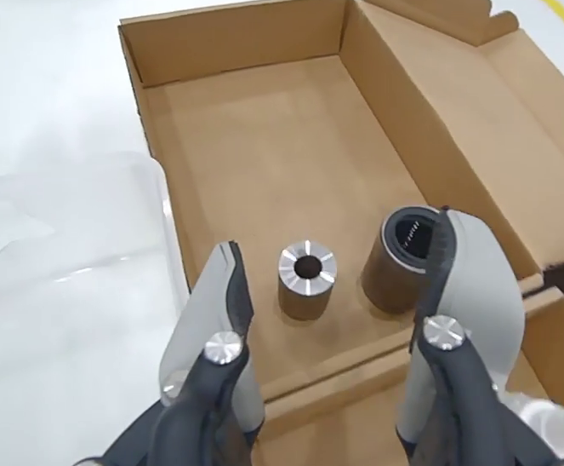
### How far into the scene is the bushing @ <305, 275>, counting from the camera?
1: 27 centimeters 2: 76 centimeters 3: 46 centimeters 4: 127 centimeters
1

### If you stretched a string from the sleeve @ <401, 268> straight to the fitting @ <560, 428>, how long would it be?
1: 7 centimeters 2: 24 centimeters 3: 13 centimeters
3

### In this picture, how far from the camera is the sleeve @ <401, 268>?
1: 54 centimeters 2: 16 centimeters 3: 36 centimeters 4: 24 centimeters
4

### How far back from the lens is the fitting @ <560, 428>?
1: 4 centimeters 2: 25 centimeters 3: 13 centimeters 4: 7 centimeters
3

